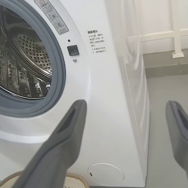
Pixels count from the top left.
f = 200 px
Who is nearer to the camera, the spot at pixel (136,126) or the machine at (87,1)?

the machine at (87,1)

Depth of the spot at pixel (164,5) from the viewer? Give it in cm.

98.8 cm

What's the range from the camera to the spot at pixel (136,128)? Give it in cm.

49.8 cm

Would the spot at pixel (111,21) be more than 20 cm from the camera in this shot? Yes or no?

yes

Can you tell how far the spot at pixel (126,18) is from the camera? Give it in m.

0.468 m

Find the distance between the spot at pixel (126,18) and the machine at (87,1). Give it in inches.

6.1 in

